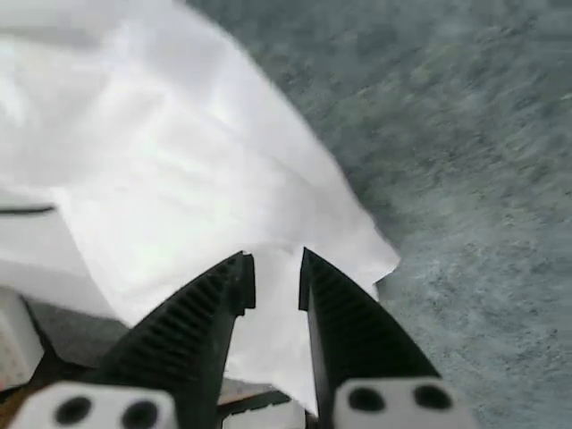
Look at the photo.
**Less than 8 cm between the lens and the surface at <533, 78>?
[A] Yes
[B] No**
B

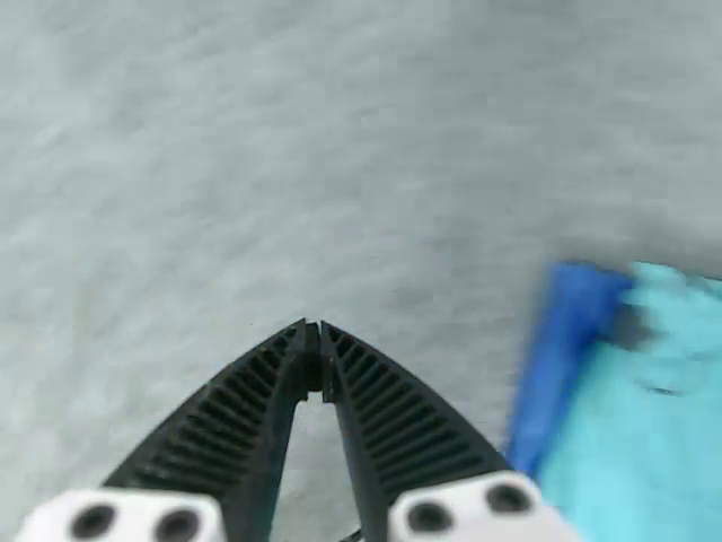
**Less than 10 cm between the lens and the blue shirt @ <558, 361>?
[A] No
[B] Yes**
A

